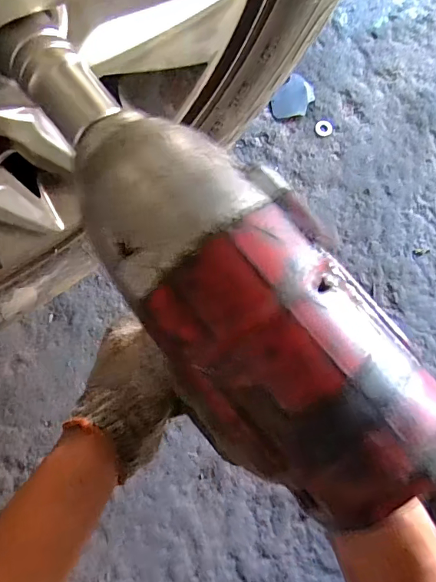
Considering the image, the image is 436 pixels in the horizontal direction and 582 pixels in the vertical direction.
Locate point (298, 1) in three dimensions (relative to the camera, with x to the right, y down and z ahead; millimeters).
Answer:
(50, -180, 268)

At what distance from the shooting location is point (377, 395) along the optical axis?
0.399 ft

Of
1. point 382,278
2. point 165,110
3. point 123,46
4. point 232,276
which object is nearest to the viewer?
point 232,276

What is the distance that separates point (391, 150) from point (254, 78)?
0.394 meters

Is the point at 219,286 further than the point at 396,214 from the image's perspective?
No

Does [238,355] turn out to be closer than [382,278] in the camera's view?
Yes

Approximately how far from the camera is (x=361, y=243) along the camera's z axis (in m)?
0.603

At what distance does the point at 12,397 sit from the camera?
1.716 ft

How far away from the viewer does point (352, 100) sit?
65.1 cm

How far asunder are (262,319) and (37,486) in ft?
0.626

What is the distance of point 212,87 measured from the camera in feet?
1.010

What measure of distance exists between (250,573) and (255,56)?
53.8 cm

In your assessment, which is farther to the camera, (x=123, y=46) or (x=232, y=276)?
(x=123, y=46)

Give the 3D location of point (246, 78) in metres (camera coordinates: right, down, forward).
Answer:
(0.020, -0.155, 0.314)

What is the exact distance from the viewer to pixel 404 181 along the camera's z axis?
0.625 meters

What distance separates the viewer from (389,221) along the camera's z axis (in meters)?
0.612

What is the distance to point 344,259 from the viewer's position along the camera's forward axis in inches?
23.61

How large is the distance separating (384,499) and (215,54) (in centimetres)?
27.2

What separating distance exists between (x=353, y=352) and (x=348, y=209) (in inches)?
20.60

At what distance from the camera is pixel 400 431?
120 millimetres

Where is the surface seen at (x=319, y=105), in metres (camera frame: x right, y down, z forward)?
(0.152, -0.277, 0.646)

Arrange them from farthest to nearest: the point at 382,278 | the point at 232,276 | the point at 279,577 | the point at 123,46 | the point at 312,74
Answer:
the point at 312,74, the point at 382,278, the point at 279,577, the point at 123,46, the point at 232,276

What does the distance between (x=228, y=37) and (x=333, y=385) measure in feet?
0.798
